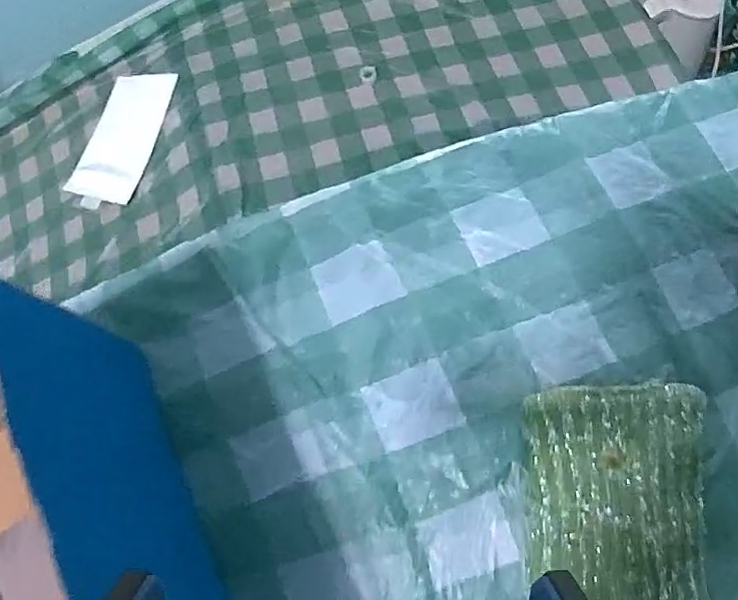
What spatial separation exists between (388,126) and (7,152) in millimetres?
567

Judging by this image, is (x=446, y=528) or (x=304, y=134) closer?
(x=446, y=528)

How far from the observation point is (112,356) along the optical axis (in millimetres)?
244

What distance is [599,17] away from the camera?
0.694 metres

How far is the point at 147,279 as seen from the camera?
28.9 cm

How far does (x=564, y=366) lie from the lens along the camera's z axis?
247mm

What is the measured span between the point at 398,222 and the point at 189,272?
0.101 meters

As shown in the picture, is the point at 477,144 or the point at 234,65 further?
the point at 234,65

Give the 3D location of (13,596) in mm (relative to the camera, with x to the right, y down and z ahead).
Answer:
(-167, 131, 226)

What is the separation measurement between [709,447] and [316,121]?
0.594m

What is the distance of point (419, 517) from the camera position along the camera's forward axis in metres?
0.237

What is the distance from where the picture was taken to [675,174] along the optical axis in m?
0.265

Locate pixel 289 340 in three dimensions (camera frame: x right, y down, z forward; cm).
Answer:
(-3.5, 1.7, 26.9)

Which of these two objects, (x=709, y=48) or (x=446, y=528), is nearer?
(x=446, y=528)

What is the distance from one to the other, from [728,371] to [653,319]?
0.041 m

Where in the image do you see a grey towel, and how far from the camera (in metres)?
(28, 582), 0.228 metres

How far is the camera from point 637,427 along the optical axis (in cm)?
22.3

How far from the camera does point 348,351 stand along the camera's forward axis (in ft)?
0.864

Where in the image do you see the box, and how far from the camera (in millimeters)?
[108, 502], 182 millimeters
